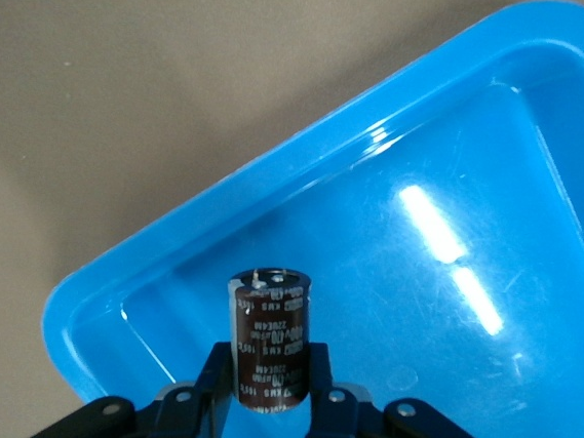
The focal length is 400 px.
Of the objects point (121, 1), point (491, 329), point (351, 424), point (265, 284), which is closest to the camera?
point (351, 424)

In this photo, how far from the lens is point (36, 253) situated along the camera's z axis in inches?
7.95

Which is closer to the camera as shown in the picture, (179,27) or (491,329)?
(179,27)

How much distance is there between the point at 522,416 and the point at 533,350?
0.136ft

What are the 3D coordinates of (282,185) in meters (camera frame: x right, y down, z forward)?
(-0.004, -0.013, 0.155)

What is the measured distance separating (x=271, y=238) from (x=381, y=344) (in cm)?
7.9

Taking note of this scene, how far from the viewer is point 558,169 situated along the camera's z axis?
17.4 centimetres

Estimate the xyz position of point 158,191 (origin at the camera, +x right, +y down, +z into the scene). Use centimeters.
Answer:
(-6.4, -1.3, 19.1)

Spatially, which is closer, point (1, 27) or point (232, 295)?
point (232, 295)

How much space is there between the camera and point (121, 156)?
0.614 feet

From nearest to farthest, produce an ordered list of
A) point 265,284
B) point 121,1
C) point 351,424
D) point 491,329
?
point 351,424, point 265,284, point 121,1, point 491,329

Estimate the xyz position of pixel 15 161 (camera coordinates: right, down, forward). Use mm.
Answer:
(-132, -27, 190)

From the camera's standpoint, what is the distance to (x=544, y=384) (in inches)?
8.00

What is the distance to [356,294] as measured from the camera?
7.68 inches

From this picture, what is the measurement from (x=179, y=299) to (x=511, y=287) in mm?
164

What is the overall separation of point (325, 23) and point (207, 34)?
0.166 feet

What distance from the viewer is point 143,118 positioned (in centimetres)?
18.2

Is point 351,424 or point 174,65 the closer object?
point 351,424

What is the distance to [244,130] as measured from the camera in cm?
18.2

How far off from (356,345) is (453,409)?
0.066 m

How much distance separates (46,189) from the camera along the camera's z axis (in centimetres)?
19.3

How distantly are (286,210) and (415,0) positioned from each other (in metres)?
0.104

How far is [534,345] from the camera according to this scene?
0.198 metres
